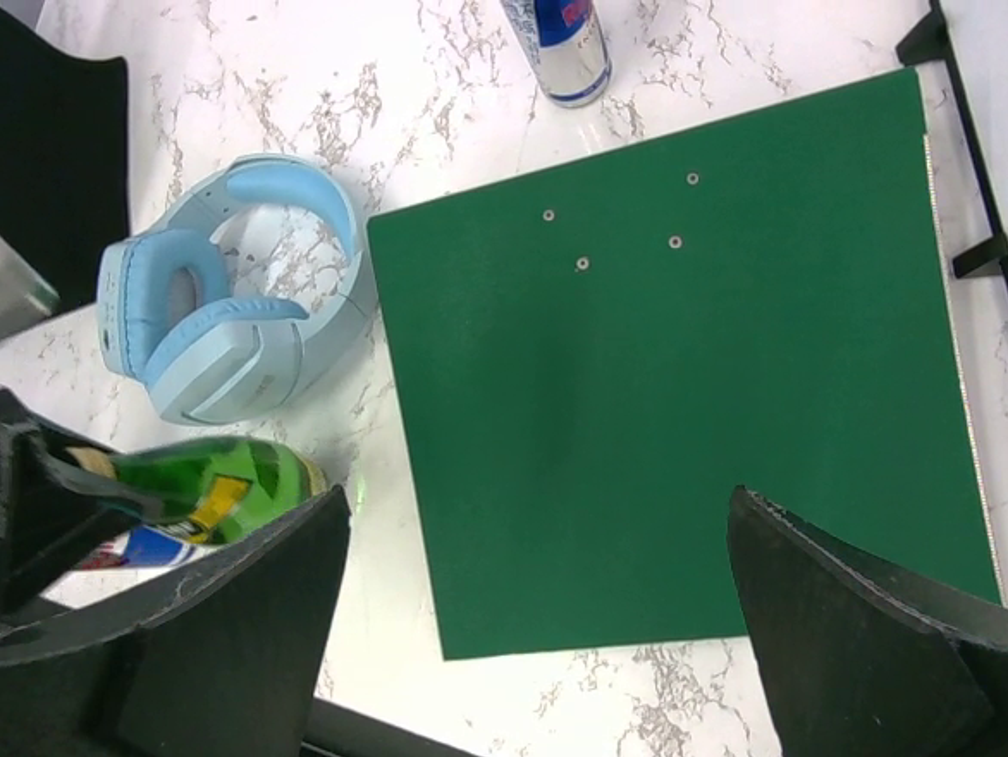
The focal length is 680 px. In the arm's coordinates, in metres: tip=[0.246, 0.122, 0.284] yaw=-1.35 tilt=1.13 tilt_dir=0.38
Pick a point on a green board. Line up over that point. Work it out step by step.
Green board: at (656, 326)
Where the gripper would land: (680, 549)
Gap right in the image: about -0.001 m
Gap up in the image: about 0.121 m
Image right, in the arm's axes = (cos(yaw), sin(yaw)) = (cos(-1.35), sin(-1.35)) = (0.219, -0.976)
Image up, in the arm's axes = (-sin(yaw), cos(yaw)) = (0.976, 0.219)
Move = gap right * image right + gap up * image up = -0.001 * (0.219, -0.976) + 0.121 * (0.976, 0.219) = (0.118, 0.027) m
New position = tip + move = (0.246, 0.122) + (0.118, 0.027) = (0.364, 0.149) m
Length of the move = sqrt(0.118^2 + 0.027^2) = 0.121 m
Lined up before the move (within 0.02 m)? 0.121 >= 0.02, so no
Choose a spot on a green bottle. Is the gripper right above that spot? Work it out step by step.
Green bottle: at (215, 489)
Where the gripper would land: (680, 549)
Gap right in the image: about -0.222 m
Gap up in the image: about 0.030 m
Image right, in the arm's axes = (cos(yaw), sin(yaw)) = (cos(-1.35), sin(-1.35)) = (0.219, -0.976)
Image up, in the arm's axes = (-sin(yaw), cos(yaw)) = (0.976, 0.219)
Move = gap right * image right + gap up * image up = -0.222 * (0.219, -0.976) + 0.030 * (0.976, 0.219) = (-0.019, 0.223) m
New position = tip + move = (0.246, 0.122) + (-0.019, 0.223) = (0.227, 0.345) m
Length of the move = sqrt((-0.019)^2 + 0.223^2) = 0.224 m
Lined up (within 0.02 m)? 0.224 >= 0.02, so no
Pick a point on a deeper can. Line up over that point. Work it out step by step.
Deeper can: at (559, 35)
Where the gripper would land: (680, 549)
Gap right in the image: about -0.048 m
Gap up in the image: about 0.309 m
Image right, in the arm's axes = (cos(yaw), sin(yaw)) = (cos(-1.35), sin(-1.35)) = (0.219, -0.976)
Image up, in the arm's axes = (-sin(yaw), cos(yaw)) = (0.976, 0.219)
Move = gap right * image right + gap up * image up = -0.048 * (0.219, -0.976) + 0.309 * (0.976, 0.219) = (0.291, 0.115) m
New position = tip + move = (0.246, 0.122) + (0.291, 0.115) = (0.537, 0.237) m
Length of the move = sqrt(0.291^2 + 0.115^2) = 0.313 m
Lined up before the move (within 0.02 m)? 0.313 >= 0.02, so no
